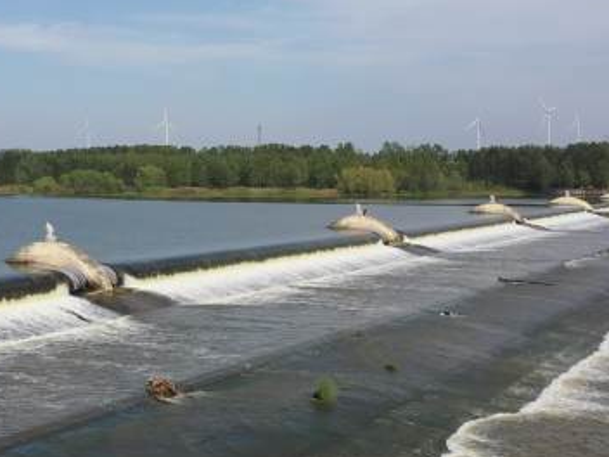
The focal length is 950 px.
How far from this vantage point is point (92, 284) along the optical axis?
28.6m

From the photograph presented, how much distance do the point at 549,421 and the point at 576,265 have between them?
3071 cm

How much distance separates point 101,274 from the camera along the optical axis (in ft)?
95.0

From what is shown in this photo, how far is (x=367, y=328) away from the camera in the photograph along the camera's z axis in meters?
26.1

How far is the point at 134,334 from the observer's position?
2392cm

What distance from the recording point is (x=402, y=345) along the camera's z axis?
77.5 feet

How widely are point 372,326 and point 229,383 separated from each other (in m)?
8.30

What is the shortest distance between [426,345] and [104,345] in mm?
7848

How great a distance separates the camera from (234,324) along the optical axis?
26.1m

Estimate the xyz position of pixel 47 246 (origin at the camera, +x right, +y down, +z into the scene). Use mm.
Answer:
(-8744, 633, 31778)

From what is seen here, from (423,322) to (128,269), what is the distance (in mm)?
9879

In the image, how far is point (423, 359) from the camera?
22161 mm

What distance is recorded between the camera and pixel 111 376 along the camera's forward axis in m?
18.9

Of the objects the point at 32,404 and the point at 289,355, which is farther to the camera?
the point at 289,355

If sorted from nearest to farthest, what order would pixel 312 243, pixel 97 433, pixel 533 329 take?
1. pixel 97 433
2. pixel 533 329
3. pixel 312 243

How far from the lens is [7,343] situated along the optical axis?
860 inches

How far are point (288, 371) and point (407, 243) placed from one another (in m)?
32.7

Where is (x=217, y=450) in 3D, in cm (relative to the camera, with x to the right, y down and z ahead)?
(-133, 337, 1443)

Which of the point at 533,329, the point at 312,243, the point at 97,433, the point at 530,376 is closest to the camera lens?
the point at 97,433

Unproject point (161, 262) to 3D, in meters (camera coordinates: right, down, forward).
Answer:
(-4.97, 1.18, 32.86)

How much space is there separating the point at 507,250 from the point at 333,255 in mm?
15860

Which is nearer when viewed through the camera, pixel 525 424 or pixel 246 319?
pixel 525 424

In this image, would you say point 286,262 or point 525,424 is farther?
point 286,262
